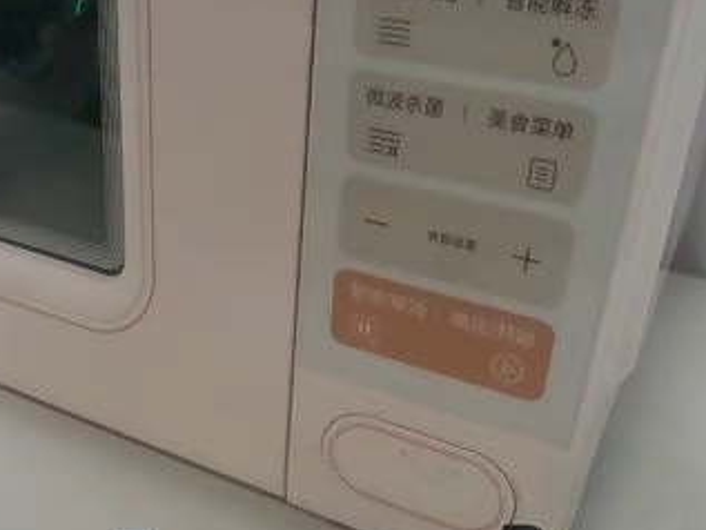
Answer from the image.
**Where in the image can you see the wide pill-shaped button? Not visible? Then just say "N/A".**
[417, 470]

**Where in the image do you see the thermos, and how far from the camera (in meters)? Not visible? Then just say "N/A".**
N/A

